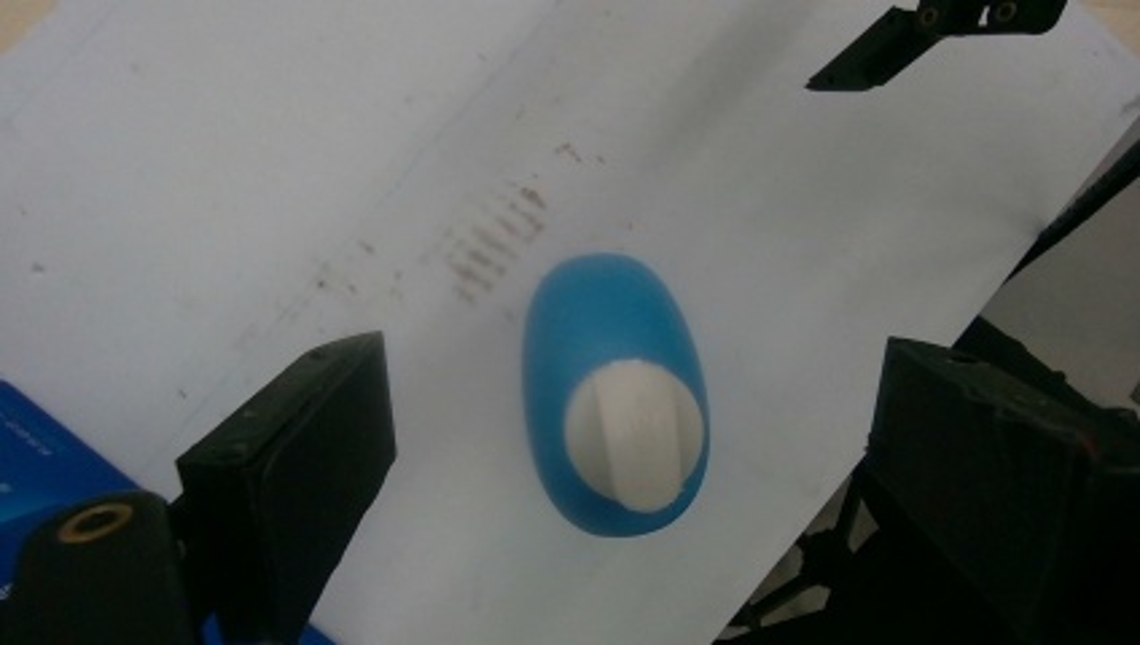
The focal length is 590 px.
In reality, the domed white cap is 32 millimeters wide.
